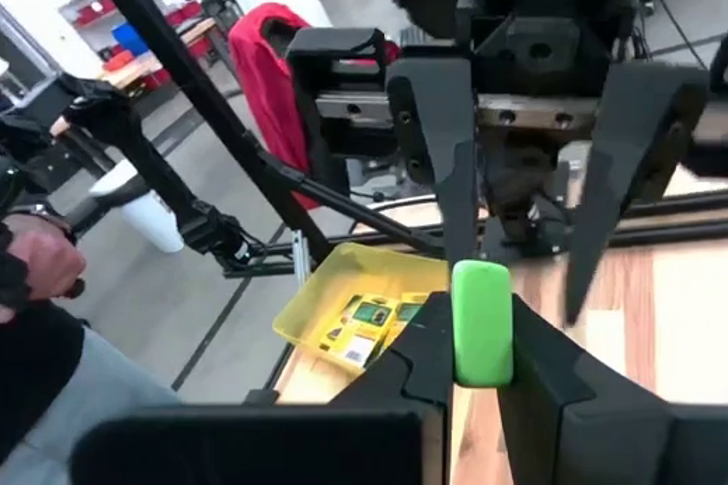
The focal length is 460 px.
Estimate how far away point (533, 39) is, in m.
0.152
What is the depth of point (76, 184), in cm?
338.5
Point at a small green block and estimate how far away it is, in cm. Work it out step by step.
Position in the image: (481, 321)
Edges: (479, 260), (485, 388)
Apparent size = √((485 - 479)² + (388 - 260)²) = 128 px
Physical size ≈ 2.2 cm
Distance = focal length · physical size / apparent size = 460 · 2.2 / 128 = 7.9 cm
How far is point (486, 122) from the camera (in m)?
0.180
